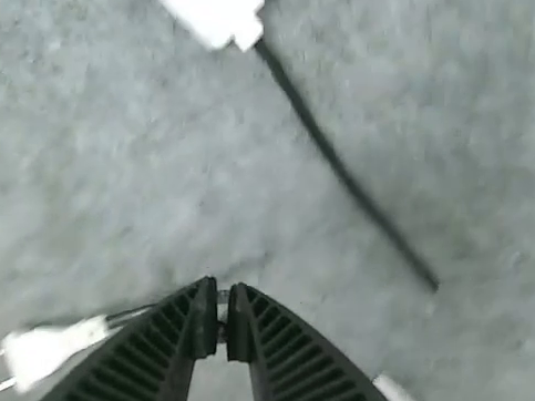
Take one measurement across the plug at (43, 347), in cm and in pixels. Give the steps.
Real size ≈ 2.0 cm
Opposite edges: (31, 329), (58, 368)
Size in pixels = √((58 - 31)² + (368 - 329)²) = 47 px
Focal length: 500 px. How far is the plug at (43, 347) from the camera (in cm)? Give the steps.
Depth = focal length × real size / size in pixels = 500 × 2.0 / 47 = 21.3 cm
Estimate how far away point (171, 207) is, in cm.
21.2
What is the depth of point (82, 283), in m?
0.21
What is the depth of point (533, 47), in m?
0.23
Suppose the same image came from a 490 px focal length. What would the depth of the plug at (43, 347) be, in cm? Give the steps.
Depth = focal length × real size / size in pixels = 490 × 2.0 / 47 = 20.9 cm
